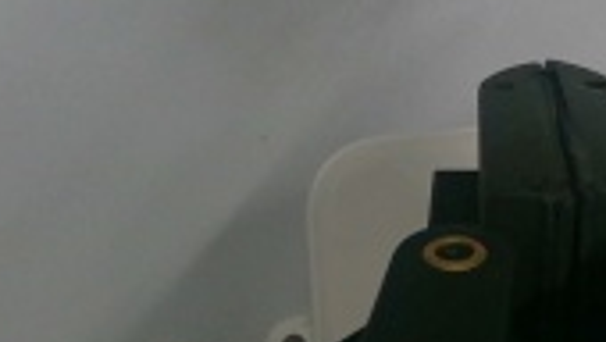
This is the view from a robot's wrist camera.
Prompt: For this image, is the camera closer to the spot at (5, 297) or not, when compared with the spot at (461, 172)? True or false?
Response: false

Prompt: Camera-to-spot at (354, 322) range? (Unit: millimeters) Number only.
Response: 120

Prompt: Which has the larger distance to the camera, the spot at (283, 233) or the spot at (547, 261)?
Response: spot at (283, 233)

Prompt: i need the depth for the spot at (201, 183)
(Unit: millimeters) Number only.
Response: 157

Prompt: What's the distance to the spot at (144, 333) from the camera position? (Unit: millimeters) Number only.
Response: 150

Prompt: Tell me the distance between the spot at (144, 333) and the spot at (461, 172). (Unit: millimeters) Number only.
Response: 80

